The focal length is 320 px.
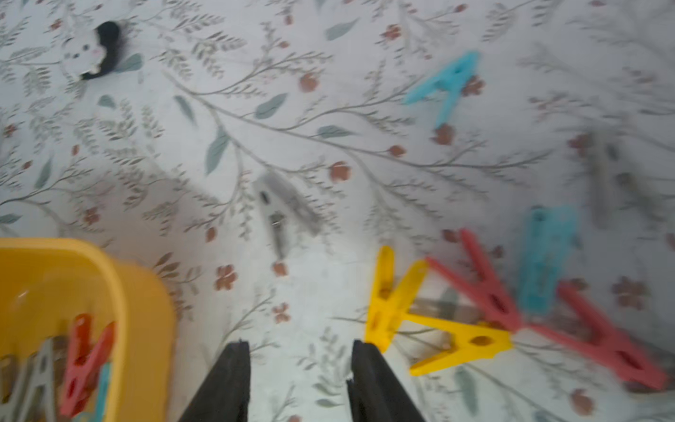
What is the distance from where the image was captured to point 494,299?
0.640 ft

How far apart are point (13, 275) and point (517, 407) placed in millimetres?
334

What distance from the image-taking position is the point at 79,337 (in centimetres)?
20.7

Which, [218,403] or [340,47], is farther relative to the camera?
[340,47]

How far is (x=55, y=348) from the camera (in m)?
0.205

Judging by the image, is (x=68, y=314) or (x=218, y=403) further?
(x=68, y=314)

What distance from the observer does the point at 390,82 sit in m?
0.238

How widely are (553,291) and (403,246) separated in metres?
0.078

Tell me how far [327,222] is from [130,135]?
185 millimetres

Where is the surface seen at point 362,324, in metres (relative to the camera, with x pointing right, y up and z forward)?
(0.014, -0.064, 0.206)

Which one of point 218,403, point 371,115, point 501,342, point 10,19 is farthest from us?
point 10,19

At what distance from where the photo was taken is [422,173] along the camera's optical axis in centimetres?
22.2

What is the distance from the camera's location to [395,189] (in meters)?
0.222

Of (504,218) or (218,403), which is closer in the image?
(218,403)

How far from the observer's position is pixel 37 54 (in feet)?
0.923

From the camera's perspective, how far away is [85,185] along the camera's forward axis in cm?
24.4

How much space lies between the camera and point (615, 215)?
0.680 feet

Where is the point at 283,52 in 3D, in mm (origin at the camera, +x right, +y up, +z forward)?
(-45, 123, 253)

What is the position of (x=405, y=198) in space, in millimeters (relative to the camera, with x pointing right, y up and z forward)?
(44, 9, 220)

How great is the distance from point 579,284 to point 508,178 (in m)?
0.065

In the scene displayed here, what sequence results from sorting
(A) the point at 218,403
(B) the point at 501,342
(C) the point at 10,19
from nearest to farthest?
(A) the point at 218,403 < (B) the point at 501,342 < (C) the point at 10,19

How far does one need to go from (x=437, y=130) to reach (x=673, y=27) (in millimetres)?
161

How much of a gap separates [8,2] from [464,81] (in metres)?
0.486
